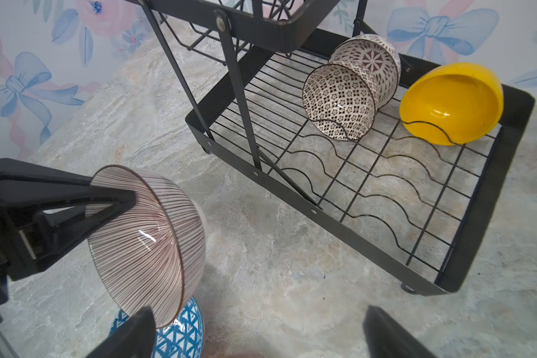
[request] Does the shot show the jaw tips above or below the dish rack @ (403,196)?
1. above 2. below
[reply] 2.
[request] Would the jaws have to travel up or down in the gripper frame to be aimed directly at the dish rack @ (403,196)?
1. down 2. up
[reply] 1.
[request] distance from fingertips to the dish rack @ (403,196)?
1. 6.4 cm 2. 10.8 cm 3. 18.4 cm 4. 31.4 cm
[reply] 4.
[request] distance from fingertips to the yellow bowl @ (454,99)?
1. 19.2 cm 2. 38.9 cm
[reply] 2.
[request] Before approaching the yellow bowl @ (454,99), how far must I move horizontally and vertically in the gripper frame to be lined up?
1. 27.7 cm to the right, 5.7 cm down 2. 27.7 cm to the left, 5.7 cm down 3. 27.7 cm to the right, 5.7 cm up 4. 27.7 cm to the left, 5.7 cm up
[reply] 3.
